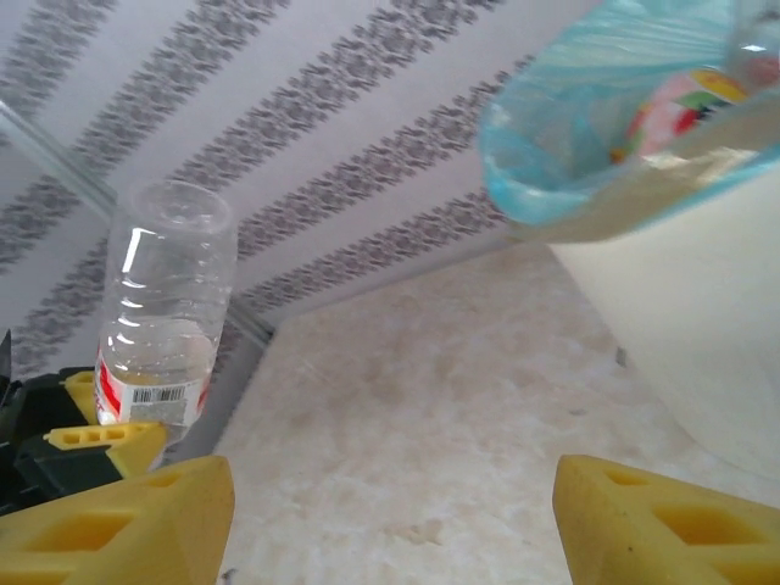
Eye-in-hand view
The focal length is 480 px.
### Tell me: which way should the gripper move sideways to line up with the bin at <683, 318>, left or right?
right

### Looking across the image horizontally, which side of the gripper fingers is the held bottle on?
left

